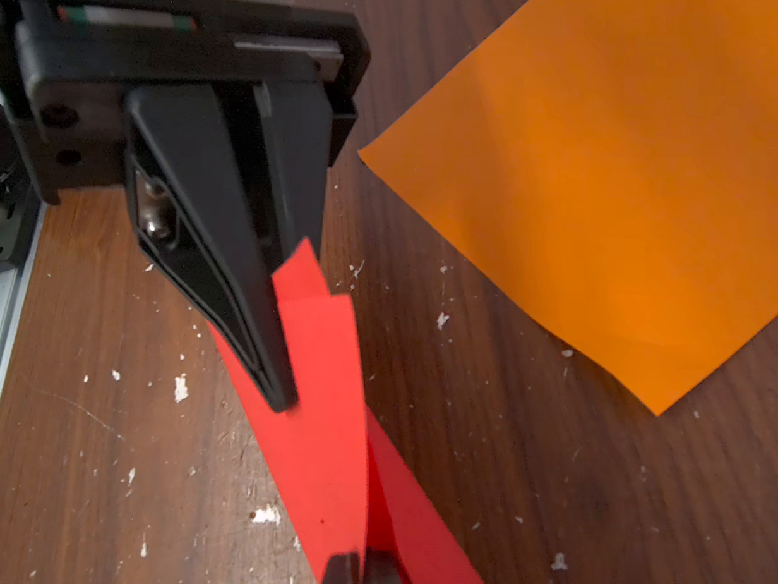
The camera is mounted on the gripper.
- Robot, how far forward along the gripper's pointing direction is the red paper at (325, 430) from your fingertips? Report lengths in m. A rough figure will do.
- It's 0.02 m.
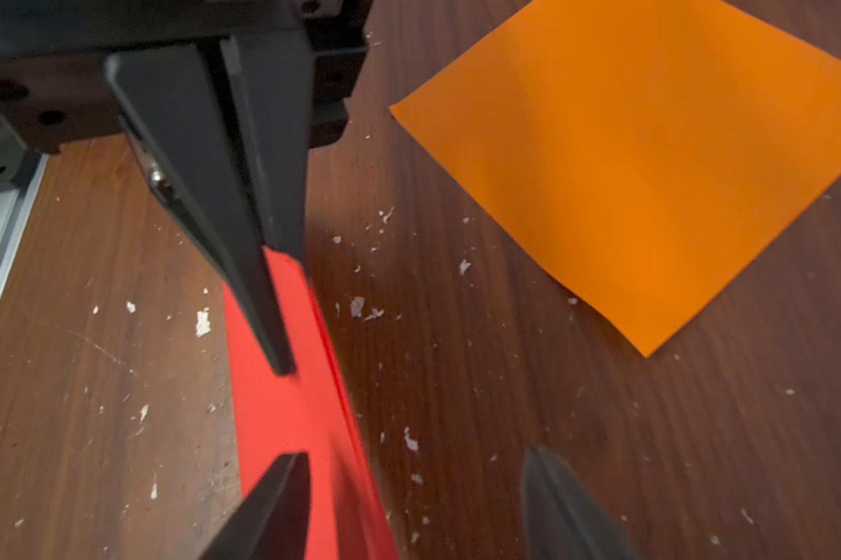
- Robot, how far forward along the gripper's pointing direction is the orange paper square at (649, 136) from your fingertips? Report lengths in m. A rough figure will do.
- It's 0.17 m.
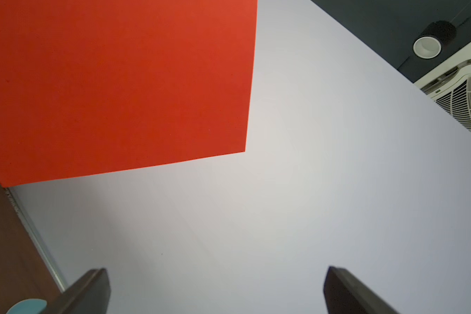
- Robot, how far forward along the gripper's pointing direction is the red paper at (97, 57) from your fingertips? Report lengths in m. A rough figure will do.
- It's 0.09 m.
